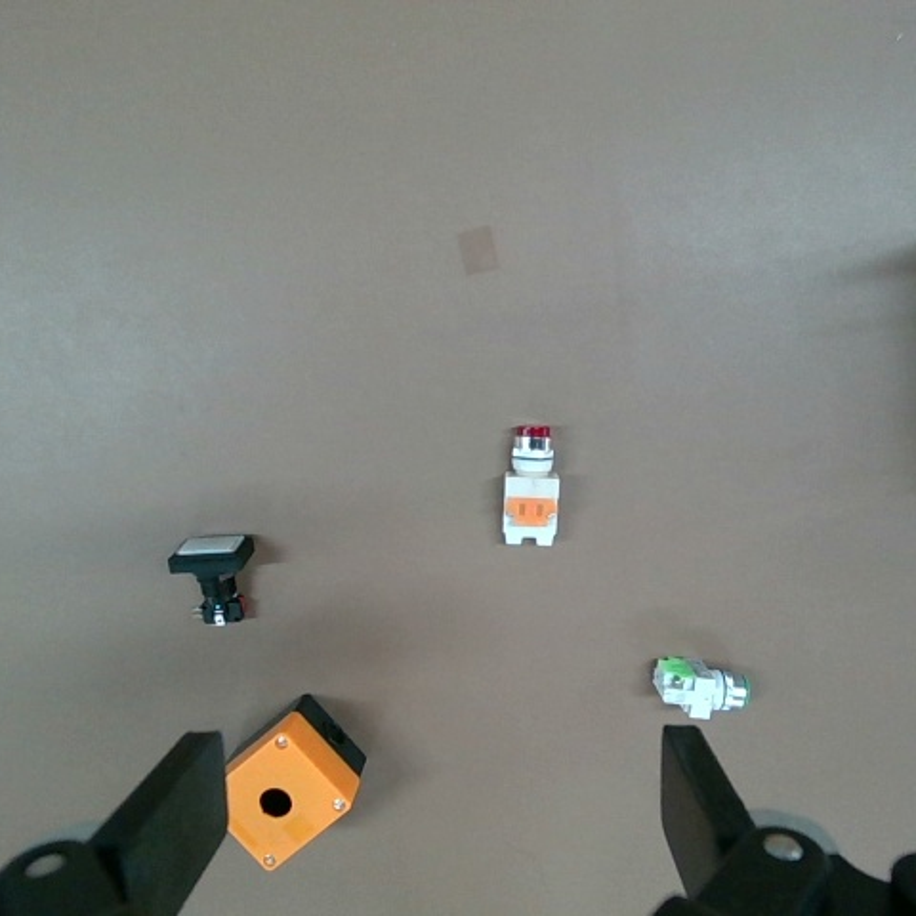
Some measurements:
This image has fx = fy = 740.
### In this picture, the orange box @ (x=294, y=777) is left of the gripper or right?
Left.

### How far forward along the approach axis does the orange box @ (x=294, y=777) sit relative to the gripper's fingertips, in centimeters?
Approx. 31.7 centimeters.

